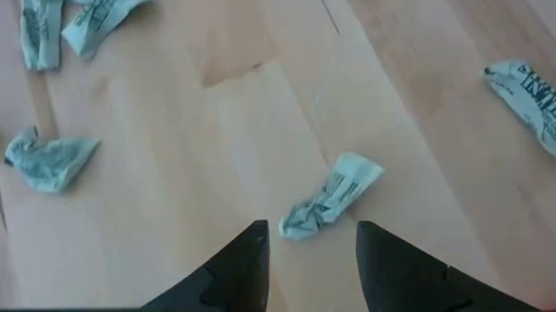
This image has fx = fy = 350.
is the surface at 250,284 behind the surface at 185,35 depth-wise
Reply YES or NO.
NO

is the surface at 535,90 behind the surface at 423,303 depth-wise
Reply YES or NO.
YES

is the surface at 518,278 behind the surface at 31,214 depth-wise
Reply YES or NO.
NO

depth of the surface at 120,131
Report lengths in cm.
~19.7cm

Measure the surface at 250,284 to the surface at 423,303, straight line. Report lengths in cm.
~3.4cm

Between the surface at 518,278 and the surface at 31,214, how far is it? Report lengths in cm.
~24.5cm

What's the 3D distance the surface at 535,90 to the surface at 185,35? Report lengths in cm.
~17.9cm

